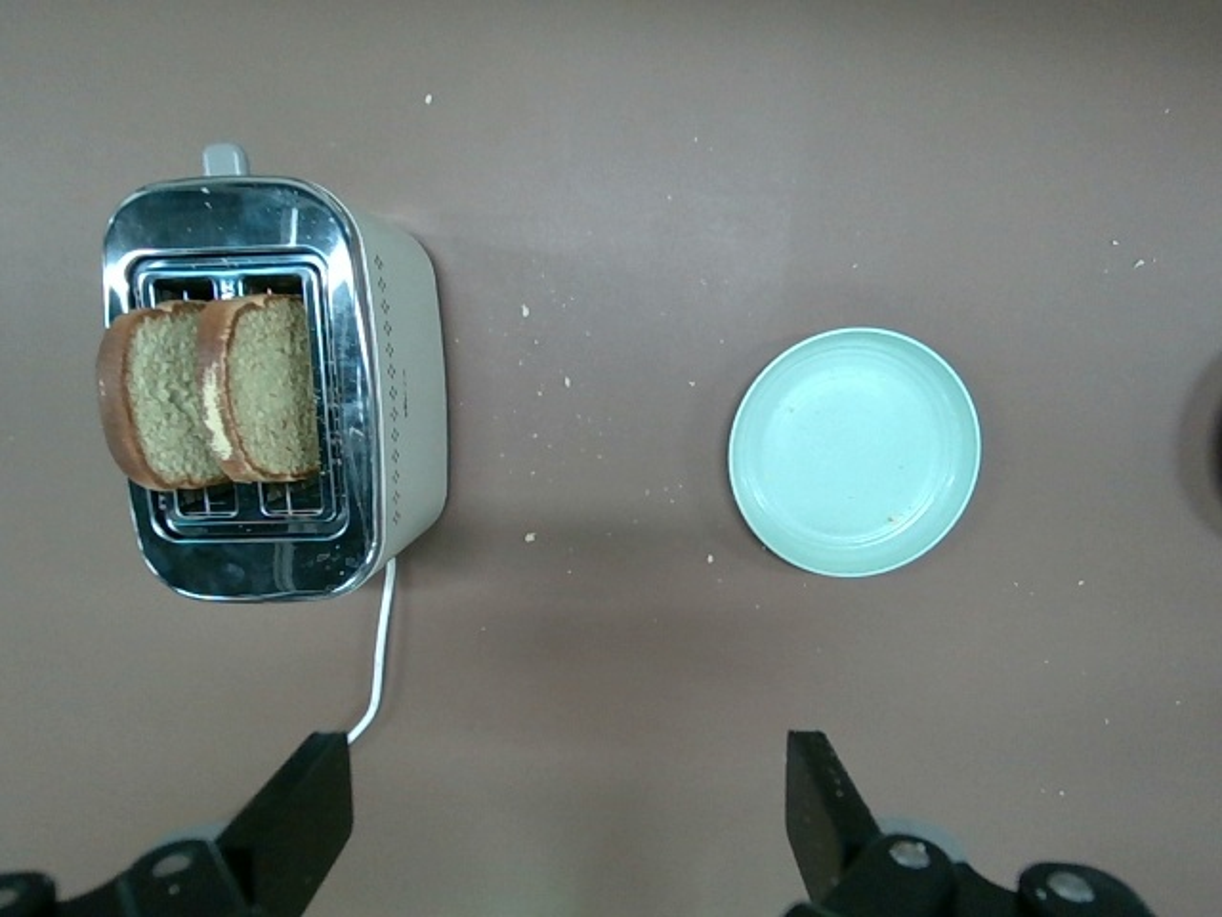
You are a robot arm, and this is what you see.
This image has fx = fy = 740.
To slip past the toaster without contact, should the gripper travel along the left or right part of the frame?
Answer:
right
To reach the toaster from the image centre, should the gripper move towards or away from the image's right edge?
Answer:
away from
